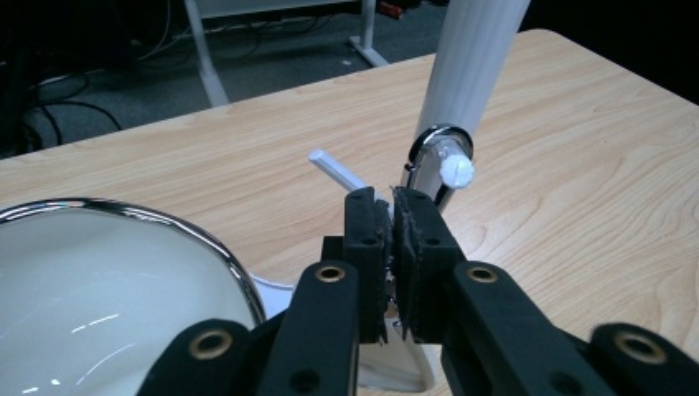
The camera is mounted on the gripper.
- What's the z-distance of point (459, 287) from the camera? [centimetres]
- 7 cm from the camera.
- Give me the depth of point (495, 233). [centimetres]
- Approximately 27 cm.
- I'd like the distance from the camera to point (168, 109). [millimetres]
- Around 1378 mm.
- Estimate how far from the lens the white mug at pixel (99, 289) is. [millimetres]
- It's roughly 158 mm from the lens.
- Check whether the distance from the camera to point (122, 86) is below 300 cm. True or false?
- true
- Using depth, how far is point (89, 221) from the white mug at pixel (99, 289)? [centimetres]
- I'd say 4 cm.
